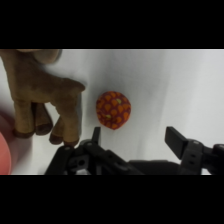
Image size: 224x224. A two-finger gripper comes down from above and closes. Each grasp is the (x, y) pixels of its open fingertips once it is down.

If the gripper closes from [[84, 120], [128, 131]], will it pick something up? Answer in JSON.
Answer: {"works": false, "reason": "slips"}

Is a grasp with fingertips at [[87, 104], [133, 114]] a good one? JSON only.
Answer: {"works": true}

